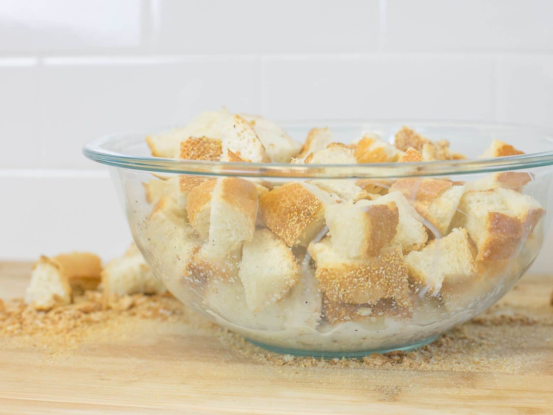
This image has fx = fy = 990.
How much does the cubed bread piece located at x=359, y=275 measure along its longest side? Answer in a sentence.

Physically, the cubed bread piece located at x=359, y=275 is about 43 mm in length.

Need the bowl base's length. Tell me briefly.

The length of the bowl base is about 100 mm.

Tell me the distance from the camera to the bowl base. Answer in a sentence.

The distance between the camera and the bowl base comes out to 518 mm.

